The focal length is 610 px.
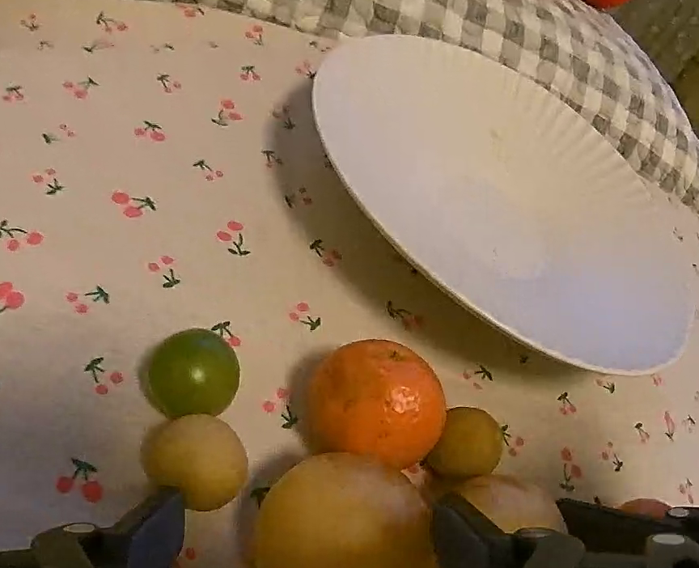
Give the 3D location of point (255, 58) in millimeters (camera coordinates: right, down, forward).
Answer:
(-49, -123, 309)

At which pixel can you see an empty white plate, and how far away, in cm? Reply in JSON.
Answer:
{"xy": [497, 215], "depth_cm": 30.5}

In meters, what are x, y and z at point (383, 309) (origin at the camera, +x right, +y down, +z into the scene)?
(0.014, 0.010, 0.241)

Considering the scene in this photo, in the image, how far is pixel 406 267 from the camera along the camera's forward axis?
26.1cm

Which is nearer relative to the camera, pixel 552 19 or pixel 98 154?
pixel 98 154

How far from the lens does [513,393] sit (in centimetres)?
24.4

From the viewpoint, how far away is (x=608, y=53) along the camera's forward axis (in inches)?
16.60

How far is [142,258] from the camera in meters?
0.208

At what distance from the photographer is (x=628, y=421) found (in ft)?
0.869

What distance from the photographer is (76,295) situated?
0.189 metres

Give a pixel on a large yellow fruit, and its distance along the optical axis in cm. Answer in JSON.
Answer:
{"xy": [341, 542], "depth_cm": 13.9}

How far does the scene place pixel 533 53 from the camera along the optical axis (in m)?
0.385

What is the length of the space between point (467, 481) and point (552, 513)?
3.3cm

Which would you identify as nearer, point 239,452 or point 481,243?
point 239,452

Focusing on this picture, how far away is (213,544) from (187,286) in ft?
0.302

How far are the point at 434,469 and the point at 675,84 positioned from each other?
2.453 m

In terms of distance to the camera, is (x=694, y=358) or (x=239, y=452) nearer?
(x=239, y=452)

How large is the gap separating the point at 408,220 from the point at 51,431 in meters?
0.160

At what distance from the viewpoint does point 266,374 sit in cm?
20.1
